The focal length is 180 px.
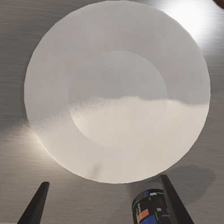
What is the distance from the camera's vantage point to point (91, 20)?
7.82 inches

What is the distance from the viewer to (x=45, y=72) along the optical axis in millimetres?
216

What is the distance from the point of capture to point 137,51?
21.9cm

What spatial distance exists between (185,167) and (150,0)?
237mm

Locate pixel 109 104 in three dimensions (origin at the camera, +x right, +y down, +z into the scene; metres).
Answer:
(-0.003, -0.009, 0.239)

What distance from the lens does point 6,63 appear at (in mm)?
227

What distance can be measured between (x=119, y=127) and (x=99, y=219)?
17.3 centimetres

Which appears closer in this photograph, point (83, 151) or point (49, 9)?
point (49, 9)

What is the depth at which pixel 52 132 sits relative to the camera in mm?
238

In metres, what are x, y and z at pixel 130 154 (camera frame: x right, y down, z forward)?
(0.028, 0.063, 0.255)

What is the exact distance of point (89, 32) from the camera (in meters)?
0.206

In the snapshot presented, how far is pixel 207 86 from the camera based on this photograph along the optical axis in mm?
216

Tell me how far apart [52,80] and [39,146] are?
0.103 metres

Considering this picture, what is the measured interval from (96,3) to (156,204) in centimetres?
25.6

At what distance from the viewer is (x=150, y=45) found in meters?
0.213

